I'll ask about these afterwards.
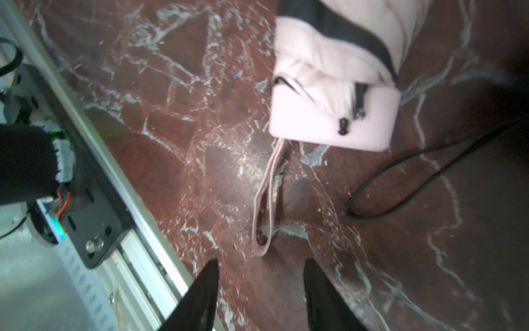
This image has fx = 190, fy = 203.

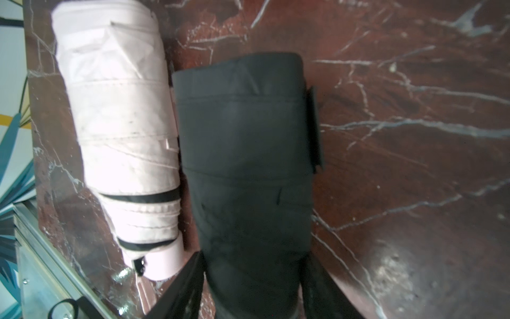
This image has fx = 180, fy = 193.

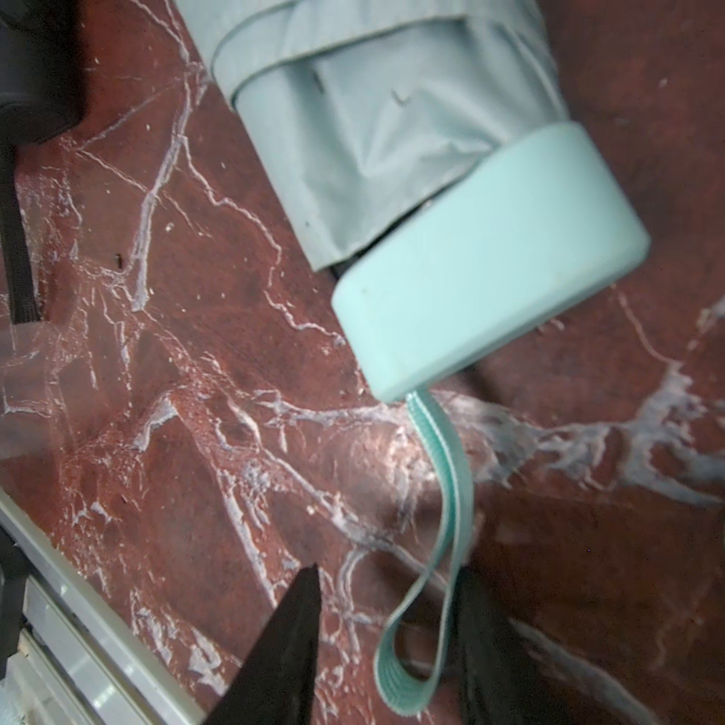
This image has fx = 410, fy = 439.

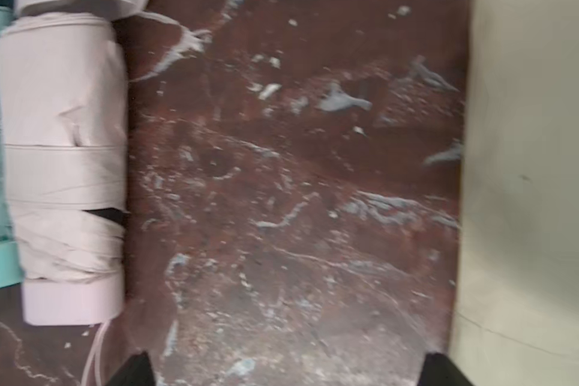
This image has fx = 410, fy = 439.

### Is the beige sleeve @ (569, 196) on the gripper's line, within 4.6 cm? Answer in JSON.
{"estimate": false}

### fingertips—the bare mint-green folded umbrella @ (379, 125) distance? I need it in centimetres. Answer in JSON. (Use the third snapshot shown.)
{"estimate_cm": 9.1}

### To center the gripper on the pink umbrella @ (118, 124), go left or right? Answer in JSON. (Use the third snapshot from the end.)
{"estimate": "left"}

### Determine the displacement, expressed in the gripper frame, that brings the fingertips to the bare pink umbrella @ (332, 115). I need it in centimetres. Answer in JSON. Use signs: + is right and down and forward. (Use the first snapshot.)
{"right_cm": 2.8, "down_cm": -7.1, "forward_cm": 1.1}

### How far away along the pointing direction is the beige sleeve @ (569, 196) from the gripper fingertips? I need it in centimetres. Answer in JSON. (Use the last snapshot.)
{"estimate_cm": 5.7}

